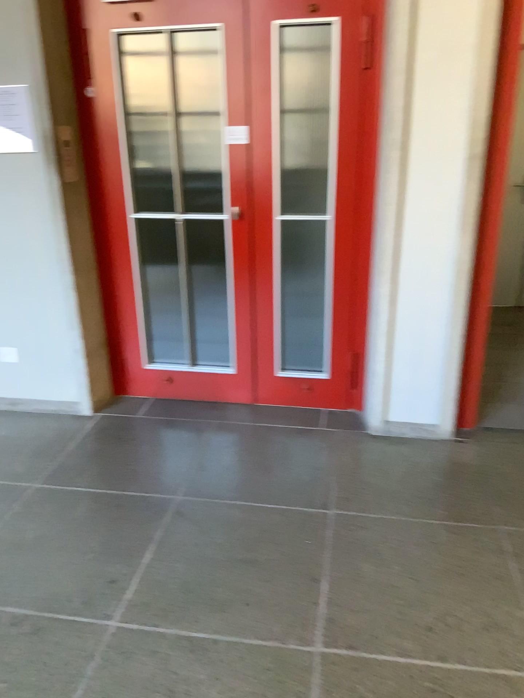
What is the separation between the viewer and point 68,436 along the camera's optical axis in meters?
3.05

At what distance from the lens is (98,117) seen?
295 cm

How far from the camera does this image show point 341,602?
1964mm

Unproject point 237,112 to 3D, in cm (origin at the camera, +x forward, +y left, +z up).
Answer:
(281, 11, 111)

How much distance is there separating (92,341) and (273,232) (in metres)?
1.19

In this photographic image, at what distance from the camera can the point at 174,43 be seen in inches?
108

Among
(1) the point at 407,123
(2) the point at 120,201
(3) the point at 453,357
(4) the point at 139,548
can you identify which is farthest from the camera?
(2) the point at 120,201

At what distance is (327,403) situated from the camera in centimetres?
325

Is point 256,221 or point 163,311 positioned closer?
point 256,221

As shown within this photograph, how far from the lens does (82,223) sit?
10.3 ft

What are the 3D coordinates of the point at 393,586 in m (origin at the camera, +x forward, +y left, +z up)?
(2.03, -0.46, -0.85)

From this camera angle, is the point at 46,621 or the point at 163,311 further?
the point at 163,311

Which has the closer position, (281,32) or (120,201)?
(281,32)

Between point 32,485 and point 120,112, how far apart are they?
1.86 meters

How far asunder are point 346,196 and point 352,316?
0.62m

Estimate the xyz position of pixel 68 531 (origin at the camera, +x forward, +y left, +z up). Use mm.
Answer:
(2320, 769, -760)

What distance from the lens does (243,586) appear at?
2.04 m

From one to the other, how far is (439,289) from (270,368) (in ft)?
3.42

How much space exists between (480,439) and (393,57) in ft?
6.10

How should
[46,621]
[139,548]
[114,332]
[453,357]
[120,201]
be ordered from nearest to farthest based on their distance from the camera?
[46,621]
[139,548]
[453,357]
[120,201]
[114,332]

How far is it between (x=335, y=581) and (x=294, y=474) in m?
0.68

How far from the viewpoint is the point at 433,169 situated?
2572 mm

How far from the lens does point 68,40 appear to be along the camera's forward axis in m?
2.82
